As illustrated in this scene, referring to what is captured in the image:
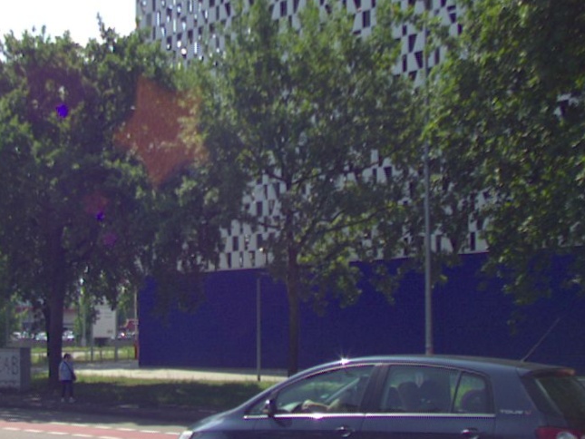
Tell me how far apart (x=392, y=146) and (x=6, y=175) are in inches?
440

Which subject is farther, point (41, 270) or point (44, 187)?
point (41, 270)

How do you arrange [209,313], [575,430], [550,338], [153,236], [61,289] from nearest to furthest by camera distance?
[575,430], [153,236], [61,289], [550,338], [209,313]

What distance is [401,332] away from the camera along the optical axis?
129ft

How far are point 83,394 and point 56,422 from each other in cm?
911

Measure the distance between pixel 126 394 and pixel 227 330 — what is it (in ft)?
48.2

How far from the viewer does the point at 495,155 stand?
22930mm

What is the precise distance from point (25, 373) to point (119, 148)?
848cm

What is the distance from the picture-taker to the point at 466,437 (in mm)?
7149

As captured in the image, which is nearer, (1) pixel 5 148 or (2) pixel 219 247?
(1) pixel 5 148

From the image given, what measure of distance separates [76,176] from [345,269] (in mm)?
8705

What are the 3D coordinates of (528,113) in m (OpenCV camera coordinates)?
(4.25, -1.85, 18.18)

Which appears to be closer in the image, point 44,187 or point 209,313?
point 44,187

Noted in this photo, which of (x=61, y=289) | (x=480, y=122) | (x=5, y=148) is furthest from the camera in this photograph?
(x=61, y=289)

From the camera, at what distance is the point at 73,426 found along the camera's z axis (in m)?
19.8

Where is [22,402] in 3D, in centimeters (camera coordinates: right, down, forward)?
(-871, 567, 2790)

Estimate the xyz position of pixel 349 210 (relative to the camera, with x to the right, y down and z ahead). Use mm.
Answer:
(1322, -193, 23281)

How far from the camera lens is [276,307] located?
141 feet

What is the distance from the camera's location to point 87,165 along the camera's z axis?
86.1ft

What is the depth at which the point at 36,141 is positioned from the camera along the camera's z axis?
28.7 m

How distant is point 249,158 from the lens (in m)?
24.3

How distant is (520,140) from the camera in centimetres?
2057

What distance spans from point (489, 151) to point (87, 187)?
39.3ft
